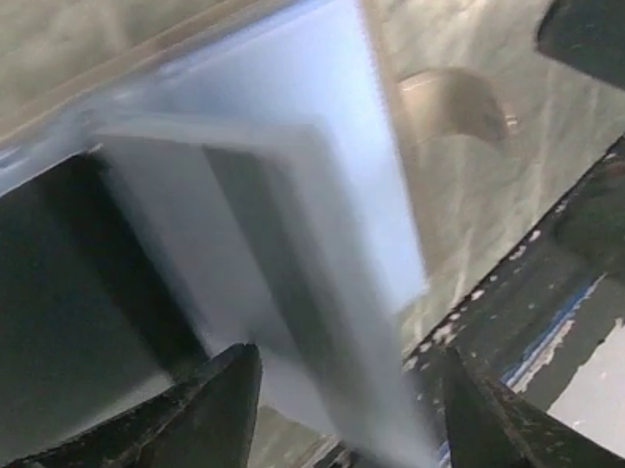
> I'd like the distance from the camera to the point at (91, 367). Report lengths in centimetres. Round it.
14 cm.
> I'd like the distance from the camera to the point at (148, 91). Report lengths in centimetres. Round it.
14 cm.
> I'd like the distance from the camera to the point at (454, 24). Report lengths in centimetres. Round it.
19 cm.
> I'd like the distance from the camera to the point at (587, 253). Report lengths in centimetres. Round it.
8 cm.
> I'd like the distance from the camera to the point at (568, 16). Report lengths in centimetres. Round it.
14 cm.
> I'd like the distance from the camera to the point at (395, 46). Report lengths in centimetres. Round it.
18 cm.
